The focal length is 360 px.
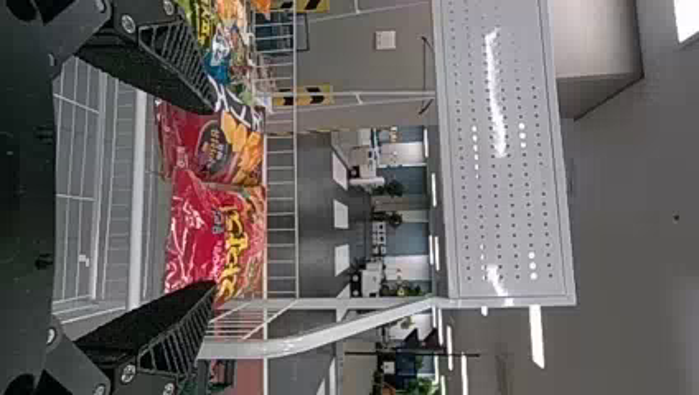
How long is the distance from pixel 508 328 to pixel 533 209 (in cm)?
450.6

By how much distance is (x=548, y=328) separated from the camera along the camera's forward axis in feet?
10.975

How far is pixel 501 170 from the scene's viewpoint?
0.577 meters

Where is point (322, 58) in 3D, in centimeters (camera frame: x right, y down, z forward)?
(-21.5, -91.0, 236.0)

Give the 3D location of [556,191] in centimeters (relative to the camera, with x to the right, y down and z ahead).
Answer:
(32.2, -0.7, 56.8)

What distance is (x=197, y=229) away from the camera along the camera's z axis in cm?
36.1

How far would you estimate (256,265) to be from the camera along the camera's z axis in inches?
19.49

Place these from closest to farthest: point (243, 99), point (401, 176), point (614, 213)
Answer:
point (243, 99) < point (614, 213) < point (401, 176)

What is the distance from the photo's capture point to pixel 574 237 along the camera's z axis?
2.878 m

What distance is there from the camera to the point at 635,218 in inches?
85.74

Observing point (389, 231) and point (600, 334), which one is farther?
point (389, 231)

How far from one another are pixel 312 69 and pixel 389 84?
524 millimetres

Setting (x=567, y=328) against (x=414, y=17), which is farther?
(x=567, y=328)

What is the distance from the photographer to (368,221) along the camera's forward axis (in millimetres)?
8368

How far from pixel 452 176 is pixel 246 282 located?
1.153 feet

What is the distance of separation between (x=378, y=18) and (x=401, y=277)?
668.7cm

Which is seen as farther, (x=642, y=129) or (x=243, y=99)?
(x=642, y=129)

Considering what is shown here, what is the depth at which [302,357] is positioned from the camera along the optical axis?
170.99 inches

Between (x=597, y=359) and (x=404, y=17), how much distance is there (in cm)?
278.5

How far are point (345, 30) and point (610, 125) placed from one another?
6.199 ft

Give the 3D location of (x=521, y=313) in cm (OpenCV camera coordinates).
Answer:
(188.5, 133.1, 402.1)

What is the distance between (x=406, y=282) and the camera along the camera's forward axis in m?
8.201

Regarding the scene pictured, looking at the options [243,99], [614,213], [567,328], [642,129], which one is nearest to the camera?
[243,99]
